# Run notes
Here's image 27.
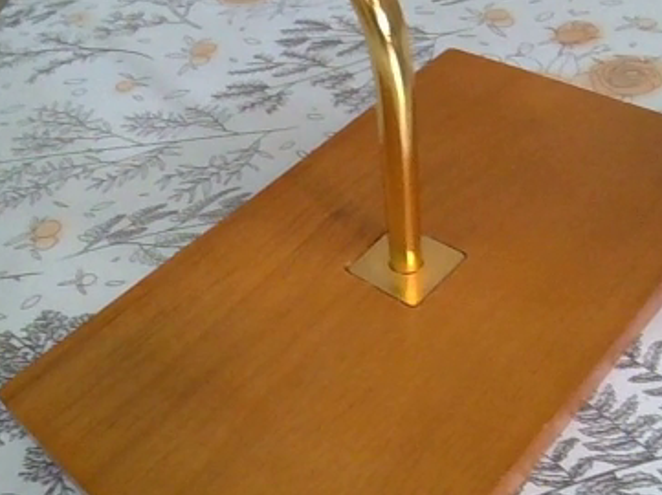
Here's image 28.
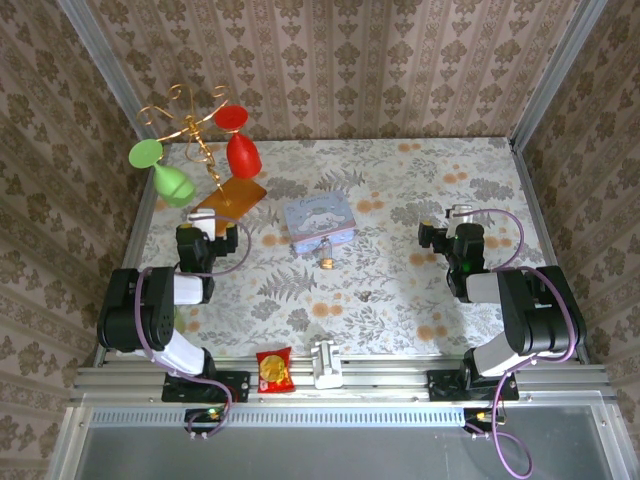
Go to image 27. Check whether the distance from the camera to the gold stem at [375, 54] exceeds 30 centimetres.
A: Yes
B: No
B: No
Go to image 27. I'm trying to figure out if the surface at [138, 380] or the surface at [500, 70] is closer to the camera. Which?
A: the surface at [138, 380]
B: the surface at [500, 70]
A: the surface at [138, 380]
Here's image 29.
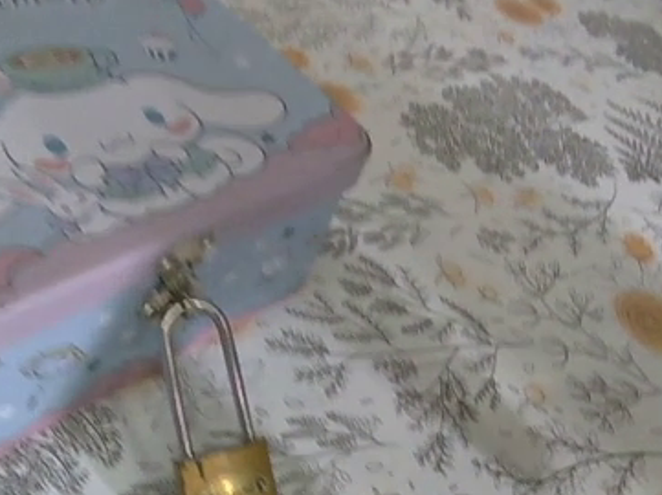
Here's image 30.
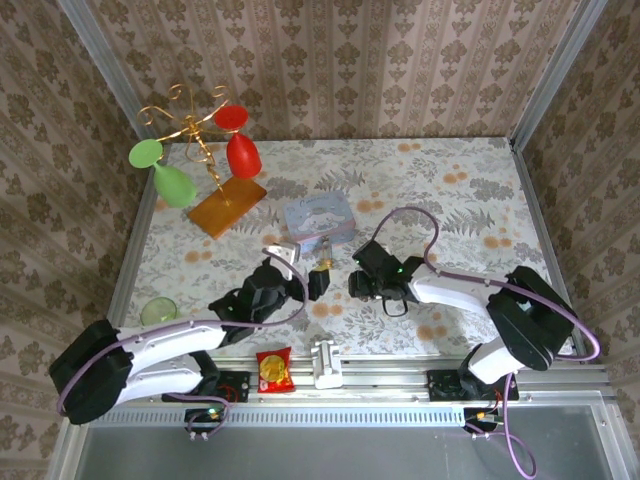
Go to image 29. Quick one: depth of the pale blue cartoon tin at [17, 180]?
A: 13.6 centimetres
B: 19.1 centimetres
B: 19.1 centimetres
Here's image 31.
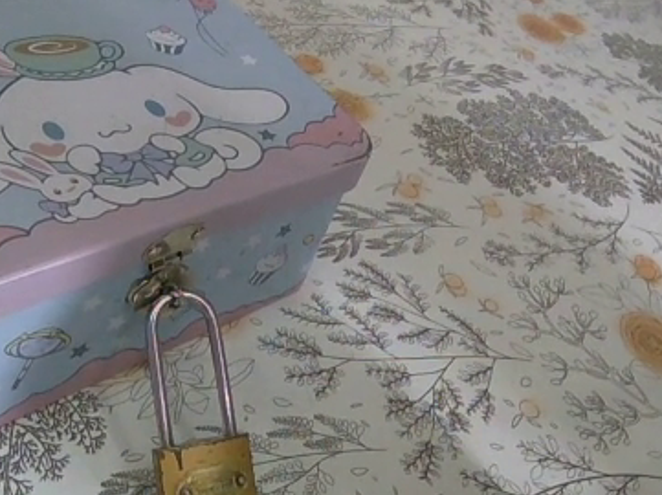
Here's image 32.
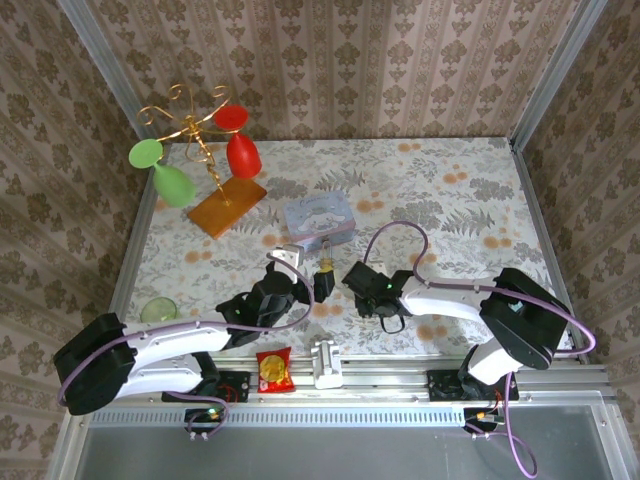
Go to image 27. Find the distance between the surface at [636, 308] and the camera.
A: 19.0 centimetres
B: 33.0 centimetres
A: 19.0 centimetres
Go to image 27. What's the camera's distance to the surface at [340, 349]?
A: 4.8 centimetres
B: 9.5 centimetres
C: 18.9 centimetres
C: 18.9 centimetres
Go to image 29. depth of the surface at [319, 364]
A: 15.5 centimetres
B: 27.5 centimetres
B: 27.5 centimetres
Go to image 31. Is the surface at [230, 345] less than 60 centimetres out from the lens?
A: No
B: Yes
B: Yes
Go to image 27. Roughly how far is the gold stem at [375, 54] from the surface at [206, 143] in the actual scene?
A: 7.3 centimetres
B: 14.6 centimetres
B: 14.6 centimetres
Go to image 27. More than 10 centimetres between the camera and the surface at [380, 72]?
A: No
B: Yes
B: Yes
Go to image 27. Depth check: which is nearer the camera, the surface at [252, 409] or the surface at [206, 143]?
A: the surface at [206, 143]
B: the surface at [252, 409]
B: the surface at [252, 409]
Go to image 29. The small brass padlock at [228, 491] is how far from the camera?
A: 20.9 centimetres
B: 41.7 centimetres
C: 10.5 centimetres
A: 20.9 centimetres
